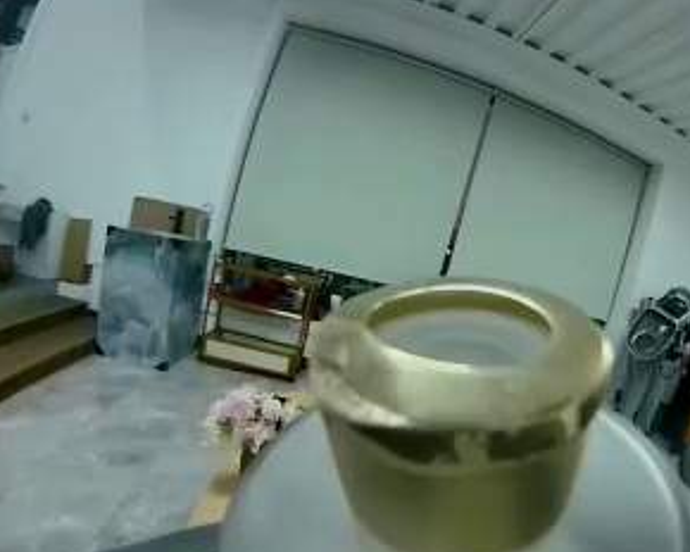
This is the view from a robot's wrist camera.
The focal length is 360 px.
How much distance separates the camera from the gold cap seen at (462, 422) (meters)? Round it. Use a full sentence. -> From where the picture was taken, the gold cap seen at (462, 422) is about 0.06 meters away.
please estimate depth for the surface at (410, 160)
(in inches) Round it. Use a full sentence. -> The z-distance from the camera to the surface at (410, 160) is 103 inches.
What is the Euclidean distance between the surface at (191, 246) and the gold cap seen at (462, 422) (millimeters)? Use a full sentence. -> The surface at (191, 246) and the gold cap seen at (462, 422) sit about 2363 millimeters from each other.
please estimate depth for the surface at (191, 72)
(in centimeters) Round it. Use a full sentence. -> In this image, the depth of the surface at (191, 72) is roughly 245 centimeters.
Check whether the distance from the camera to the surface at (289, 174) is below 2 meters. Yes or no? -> no
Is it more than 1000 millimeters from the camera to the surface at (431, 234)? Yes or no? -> yes
